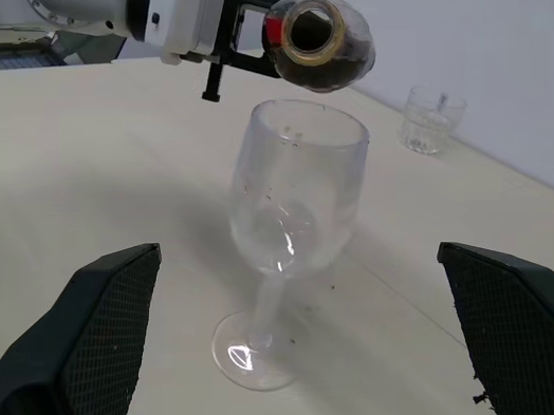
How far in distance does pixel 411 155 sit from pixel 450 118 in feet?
0.243

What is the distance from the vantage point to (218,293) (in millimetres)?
338

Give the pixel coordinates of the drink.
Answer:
[332,65]

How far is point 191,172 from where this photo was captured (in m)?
0.476

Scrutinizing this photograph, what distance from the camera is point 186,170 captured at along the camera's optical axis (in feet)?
1.569

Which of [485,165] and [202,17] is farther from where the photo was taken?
[485,165]

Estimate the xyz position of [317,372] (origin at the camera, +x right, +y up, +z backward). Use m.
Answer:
(0.028, -0.117, -0.297)

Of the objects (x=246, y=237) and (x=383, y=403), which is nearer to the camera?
(x=246, y=237)

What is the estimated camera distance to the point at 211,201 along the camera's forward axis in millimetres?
438

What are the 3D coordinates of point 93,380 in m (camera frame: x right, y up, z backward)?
(-0.029, -0.027, -0.064)

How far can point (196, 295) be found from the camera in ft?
1.088

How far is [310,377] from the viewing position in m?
0.292

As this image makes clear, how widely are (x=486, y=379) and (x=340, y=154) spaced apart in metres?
0.121

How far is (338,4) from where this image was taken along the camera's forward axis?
21.3 centimetres

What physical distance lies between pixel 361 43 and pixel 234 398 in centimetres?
22.7

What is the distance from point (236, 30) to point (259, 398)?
0.782 ft

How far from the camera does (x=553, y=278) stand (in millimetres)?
77

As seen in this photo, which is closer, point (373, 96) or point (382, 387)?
point (382, 387)
